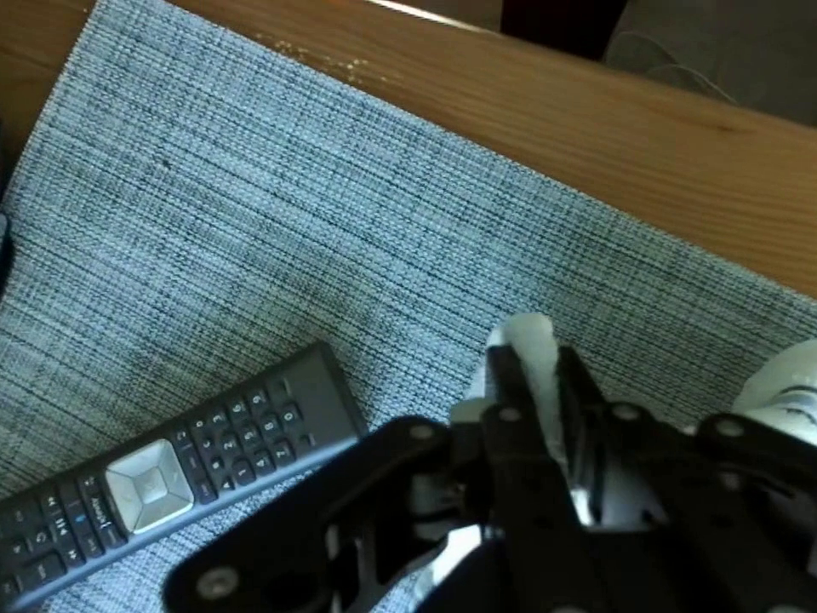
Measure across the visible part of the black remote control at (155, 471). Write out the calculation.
Actual span: about 4.6 cm
Opposite edges: (138, 436), (182, 525)
Span in the image = sqrt((182 - 138)^2 + (525 - 436)^2) = 99 px
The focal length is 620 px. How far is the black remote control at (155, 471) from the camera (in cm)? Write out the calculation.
Depth = focal length * actual span / span in the image = 620 * 4.6 / 99 = 28.8 cm
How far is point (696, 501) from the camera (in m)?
0.09
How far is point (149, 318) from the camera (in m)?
0.32
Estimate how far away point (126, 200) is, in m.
0.32
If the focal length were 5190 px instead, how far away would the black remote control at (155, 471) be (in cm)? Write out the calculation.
Depth = focal length * actual span / span in the image = 5190 * 4.6 / 99 = 241.2 cm
